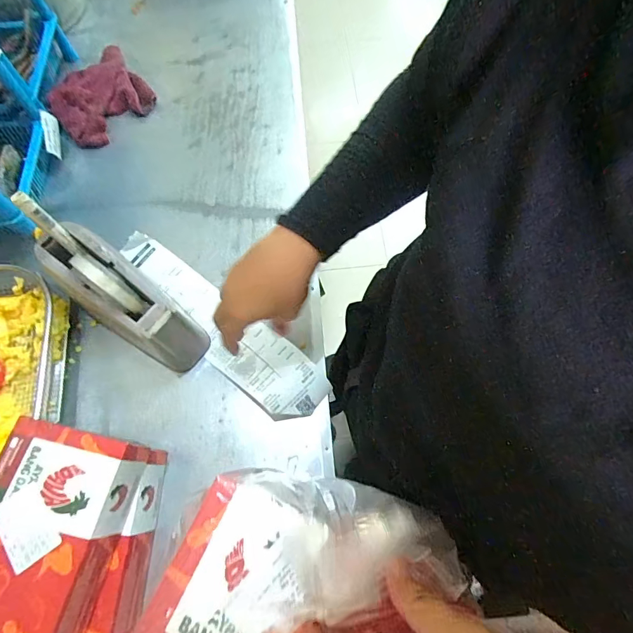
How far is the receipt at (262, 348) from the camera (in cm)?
51.8
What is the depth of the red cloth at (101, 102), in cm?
65.0
